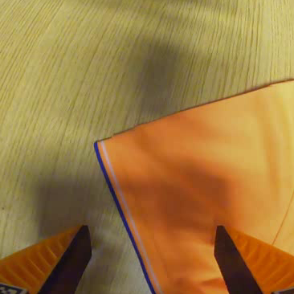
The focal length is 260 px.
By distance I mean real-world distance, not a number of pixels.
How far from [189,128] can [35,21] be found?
0.157m

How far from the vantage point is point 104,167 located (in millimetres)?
159

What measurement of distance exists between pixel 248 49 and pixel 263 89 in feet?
0.132

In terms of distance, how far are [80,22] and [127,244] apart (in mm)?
185

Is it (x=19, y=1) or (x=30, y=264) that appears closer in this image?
(x=30, y=264)

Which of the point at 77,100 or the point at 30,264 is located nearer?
the point at 30,264

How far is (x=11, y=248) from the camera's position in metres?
0.146

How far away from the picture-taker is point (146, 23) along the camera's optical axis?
176 millimetres

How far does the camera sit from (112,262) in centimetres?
15.1

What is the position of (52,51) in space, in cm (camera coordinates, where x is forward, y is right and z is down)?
(16.8, -7.1, -7.8)

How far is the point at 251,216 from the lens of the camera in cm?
15.7

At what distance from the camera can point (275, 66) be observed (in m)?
0.176

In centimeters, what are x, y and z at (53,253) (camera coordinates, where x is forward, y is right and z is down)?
(11.6, -4.8, 6.3)

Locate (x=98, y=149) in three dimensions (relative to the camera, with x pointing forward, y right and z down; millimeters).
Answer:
(159, -30, 2)

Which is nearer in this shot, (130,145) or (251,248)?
(251,248)

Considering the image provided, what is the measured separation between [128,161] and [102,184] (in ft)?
0.077

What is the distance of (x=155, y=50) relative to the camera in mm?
173

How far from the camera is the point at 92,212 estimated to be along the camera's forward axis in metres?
0.155

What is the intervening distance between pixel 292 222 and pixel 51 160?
6.78 inches

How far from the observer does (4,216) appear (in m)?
0.149

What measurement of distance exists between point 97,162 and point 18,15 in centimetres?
15.8
